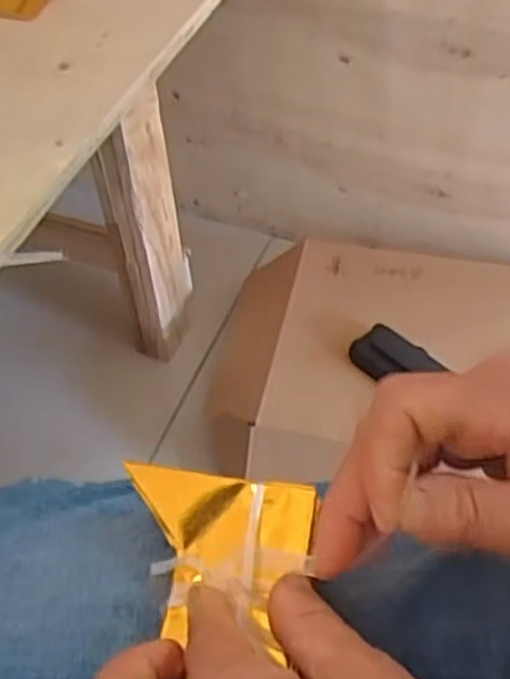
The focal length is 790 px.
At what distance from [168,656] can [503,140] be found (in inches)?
24.71

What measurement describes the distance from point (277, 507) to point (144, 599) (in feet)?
0.217

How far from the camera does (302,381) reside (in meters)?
0.755

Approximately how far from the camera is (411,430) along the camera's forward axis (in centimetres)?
23.8

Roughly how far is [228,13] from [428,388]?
23.59 inches

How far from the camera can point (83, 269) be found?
915 millimetres

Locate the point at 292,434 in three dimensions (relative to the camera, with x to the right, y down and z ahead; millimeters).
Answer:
(33, 85, 713)

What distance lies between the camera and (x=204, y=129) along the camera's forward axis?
0.888 metres

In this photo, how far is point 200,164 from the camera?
94.1 cm

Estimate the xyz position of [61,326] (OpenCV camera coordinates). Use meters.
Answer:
(-0.223, -0.015, 0.914)

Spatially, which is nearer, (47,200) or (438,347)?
(47,200)

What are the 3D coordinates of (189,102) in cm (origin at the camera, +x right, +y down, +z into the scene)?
(-7.2, -25.9, 86.1)

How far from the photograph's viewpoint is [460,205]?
84.4 centimetres

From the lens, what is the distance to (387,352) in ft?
2.478

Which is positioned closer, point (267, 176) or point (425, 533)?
point (425, 533)

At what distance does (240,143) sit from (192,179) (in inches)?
3.80

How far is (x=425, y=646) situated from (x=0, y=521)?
0.181 meters

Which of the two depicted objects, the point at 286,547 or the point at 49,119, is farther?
the point at 49,119

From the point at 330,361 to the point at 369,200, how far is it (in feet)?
0.719

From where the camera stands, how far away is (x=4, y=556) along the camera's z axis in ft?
1.062

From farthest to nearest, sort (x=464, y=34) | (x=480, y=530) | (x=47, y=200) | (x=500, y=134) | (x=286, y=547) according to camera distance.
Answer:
(x=500, y=134), (x=464, y=34), (x=47, y=200), (x=286, y=547), (x=480, y=530)

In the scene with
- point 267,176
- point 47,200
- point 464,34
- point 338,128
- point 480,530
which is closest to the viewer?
point 480,530

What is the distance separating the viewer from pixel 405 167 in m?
0.833
